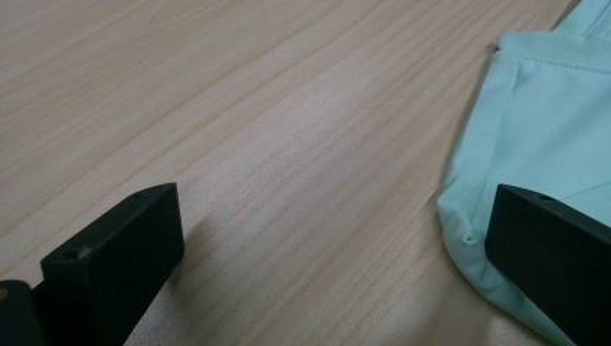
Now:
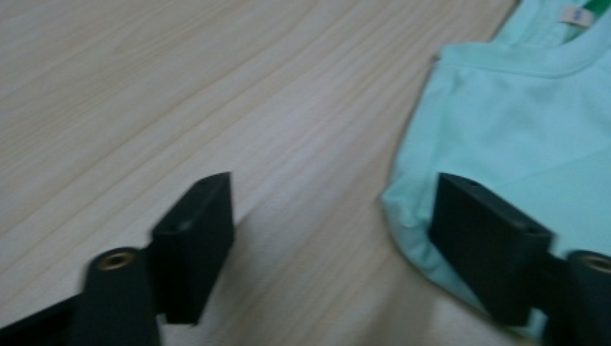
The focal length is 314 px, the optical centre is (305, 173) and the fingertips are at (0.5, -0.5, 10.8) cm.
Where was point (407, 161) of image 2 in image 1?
[464, 164]
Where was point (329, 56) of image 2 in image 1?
[377, 37]
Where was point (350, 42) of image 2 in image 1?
[401, 22]
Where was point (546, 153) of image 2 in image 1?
out of view
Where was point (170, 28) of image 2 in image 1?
out of view
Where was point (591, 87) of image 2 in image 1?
out of view
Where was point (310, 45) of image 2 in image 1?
[357, 23]
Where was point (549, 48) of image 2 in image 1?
out of view
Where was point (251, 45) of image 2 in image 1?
[295, 20]
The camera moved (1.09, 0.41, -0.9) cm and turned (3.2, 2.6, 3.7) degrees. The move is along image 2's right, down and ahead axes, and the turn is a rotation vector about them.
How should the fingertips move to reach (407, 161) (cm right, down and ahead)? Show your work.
Same point in image 1: (464, 164)
Lens distortion: small
With the camera's turn undone = (464, 164) rotated by (-3.2, -2.6, -3.7) degrees = (446, 172)
Shift in x = 446 - 407 = 39 px
Pixels from centre = 446 - 305 = 141 px
Depth = (focal length * move right - pixels from centre * move ahead) / shift = (314 * 1.09 - 141 * (-0.9)) / 39 = (342.26 - (-126.9)) / 39 = 469.16 / 39 = 12.0 cm
Right of the camera = (x - centre x) * depth / focal length = (407 - 305) * 12.0 / 314 = 3.9 cm
Down from the camera = (y - centre y) * depth / focal length = (161 - 173) * 12.0 / 314 = -0.5 cm
From the fingertips = (right, down, depth) - fingertips = (3.9, -0.5, 12.0) - (0.5, -0.5, 10.8) = (3.4, 0.0, 1.2) cm
Between the fingers? maybe
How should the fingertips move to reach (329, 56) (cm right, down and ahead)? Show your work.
Same point in image 1: (377, 37)
Lens distortion: small
With the camera's turn undone = (377, 37) rotated by (-3.2, -2.6, -3.7) degrees = (353, 55)
Shift in x = 353 - 329 = 24 px
Pixels from centre = 353 - 305 = 48 px
Depth = (focal length * move right - pixels from centre * move ahead) / shift = (314 * 1.09 - 48 * (-0.9)) / 24 = (342.26 - (-43.2)) / 24 = 385.46 / 24 = 16.1 cm
Right of the camera = (x - centre x) * depth / focal length = (329 - 305) * 16.1 / 314 = 1.2 cm
Down from the camera = (y - centre y) * depth / focal length = (56 - 173) * 16.1 / 314 = -6.0 cm
From the fingertips = (right, down, depth) - fingertips = (1.2, -6.0, 16.1) - (0.5, -0.5, 10.8) = (0.7, -5.5, 5.3) cm
Between the fingers? no
